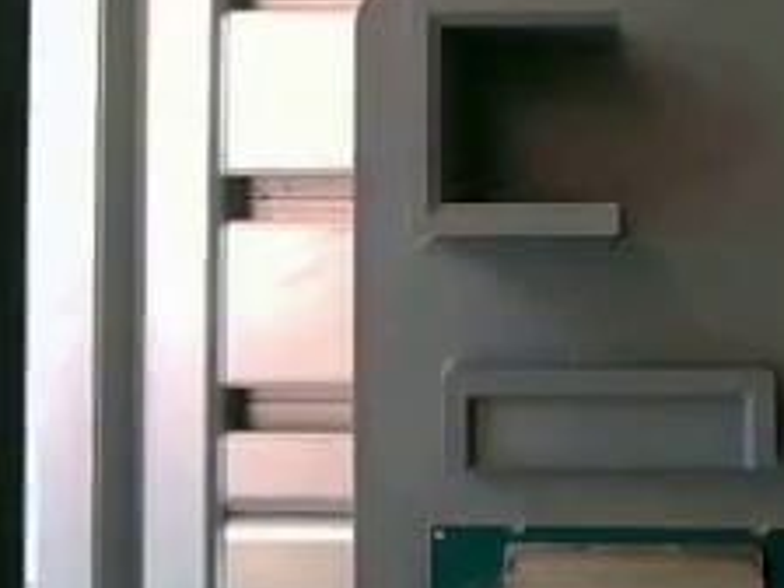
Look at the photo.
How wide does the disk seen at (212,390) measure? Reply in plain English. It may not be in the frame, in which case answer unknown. unknown
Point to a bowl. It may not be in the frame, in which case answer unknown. unknown
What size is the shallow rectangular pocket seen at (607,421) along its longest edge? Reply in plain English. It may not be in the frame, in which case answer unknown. Approximately 5.6 centimeters.
